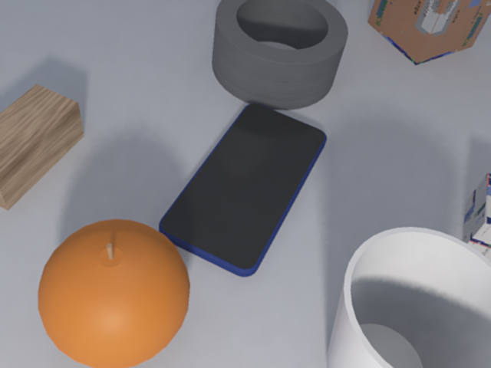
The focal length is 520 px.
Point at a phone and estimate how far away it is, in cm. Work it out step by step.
Position in the image: (244, 189)
Opposite edges: (203, 163), (289, 209)
Apparent size = √((289 − 203)² + (209 − 163)²) = 98 px
Physical size ≈ 6.9 cm
Depth = focal length × physical size ÷ apparent size = 520 × 6.9 ÷ 98 = 36.6 cm
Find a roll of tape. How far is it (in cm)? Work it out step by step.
Position in the image: (274, 67)
Opposite edges: (212, 55), (341, 55)
Apparent size = 341 − 212 = 129 px
Physical size ≈ 10.5 cm
Depth = focal length × physical size ÷ apparent size = 520 × 10.5 ÷ 129 = 42.3 cm
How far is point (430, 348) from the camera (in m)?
0.293
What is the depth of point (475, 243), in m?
0.348
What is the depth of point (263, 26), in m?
0.470
